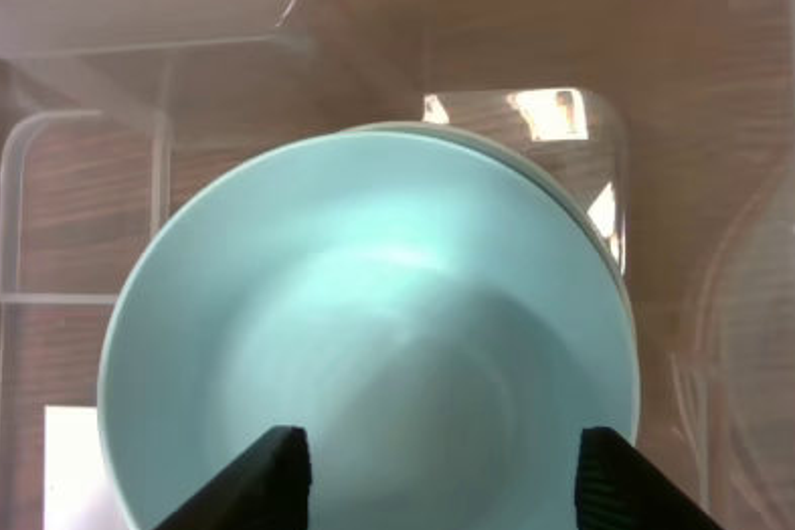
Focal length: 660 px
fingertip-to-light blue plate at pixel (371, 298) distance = 7.6 cm
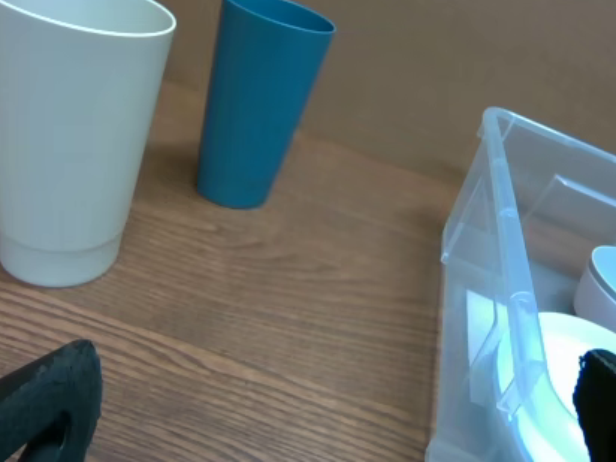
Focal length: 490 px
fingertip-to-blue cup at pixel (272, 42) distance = 28.6 cm
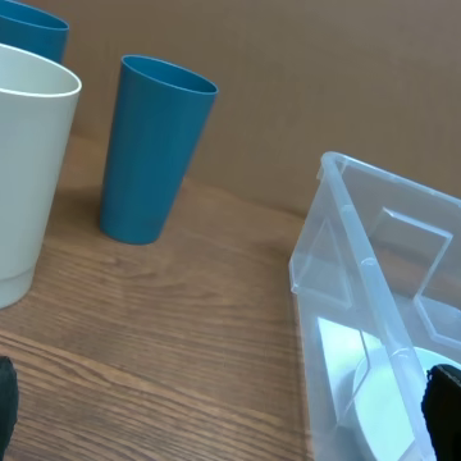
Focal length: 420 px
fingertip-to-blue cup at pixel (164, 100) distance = 28.5 cm
